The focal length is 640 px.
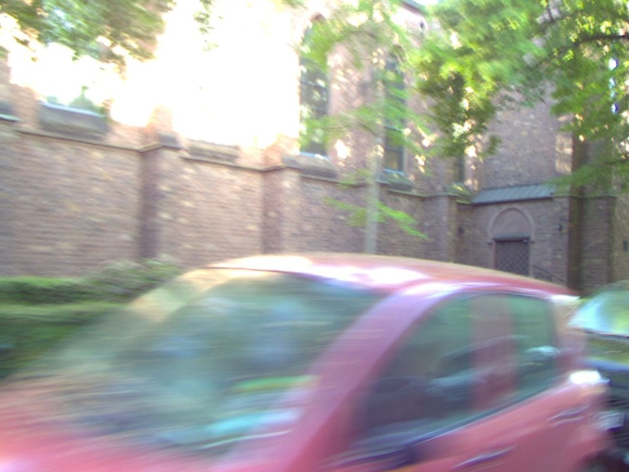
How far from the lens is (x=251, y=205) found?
22.5 m

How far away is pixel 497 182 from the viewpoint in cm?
3262

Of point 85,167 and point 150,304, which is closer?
point 150,304

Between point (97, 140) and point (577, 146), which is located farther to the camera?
point (577, 146)

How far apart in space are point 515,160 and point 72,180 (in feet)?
71.5

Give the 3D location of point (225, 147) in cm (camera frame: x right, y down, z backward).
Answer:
(-309, -290, -2191)

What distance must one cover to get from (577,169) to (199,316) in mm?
25745

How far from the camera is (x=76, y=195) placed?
1805cm

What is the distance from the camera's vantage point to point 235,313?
2.53 metres

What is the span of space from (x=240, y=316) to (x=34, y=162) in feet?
54.5

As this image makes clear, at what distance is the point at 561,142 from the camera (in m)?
29.4

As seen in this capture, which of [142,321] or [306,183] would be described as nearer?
[142,321]

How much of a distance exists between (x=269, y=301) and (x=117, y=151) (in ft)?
57.3

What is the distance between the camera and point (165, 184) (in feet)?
61.6

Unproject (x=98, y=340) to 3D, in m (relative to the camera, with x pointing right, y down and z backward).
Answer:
(-0.97, 0.45, -2.79)

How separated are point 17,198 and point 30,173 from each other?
30.2 inches

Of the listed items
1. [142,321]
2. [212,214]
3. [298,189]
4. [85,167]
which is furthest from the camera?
[298,189]

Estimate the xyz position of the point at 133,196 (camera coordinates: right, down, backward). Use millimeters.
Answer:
(-5567, -1141, -19321)

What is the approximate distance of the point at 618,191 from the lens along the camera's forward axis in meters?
32.1

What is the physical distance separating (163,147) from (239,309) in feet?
55.7

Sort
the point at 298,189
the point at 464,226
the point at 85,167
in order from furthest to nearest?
the point at 464,226 > the point at 298,189 > the point at 85,167

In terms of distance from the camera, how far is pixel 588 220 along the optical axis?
29305mm

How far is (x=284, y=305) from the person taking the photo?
263cm
